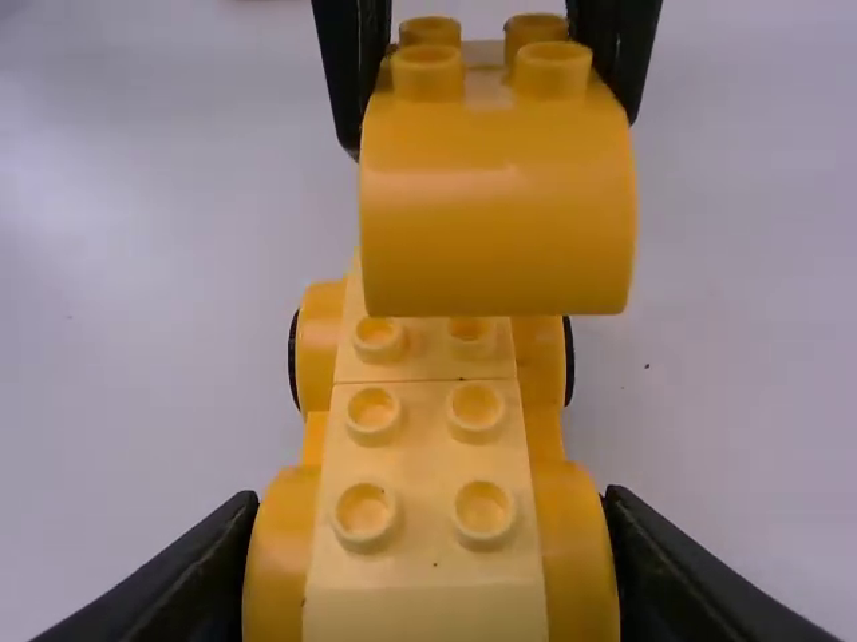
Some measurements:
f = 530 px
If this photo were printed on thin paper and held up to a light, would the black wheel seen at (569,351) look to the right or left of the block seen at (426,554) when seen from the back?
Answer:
left
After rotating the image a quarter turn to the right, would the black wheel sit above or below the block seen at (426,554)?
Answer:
below
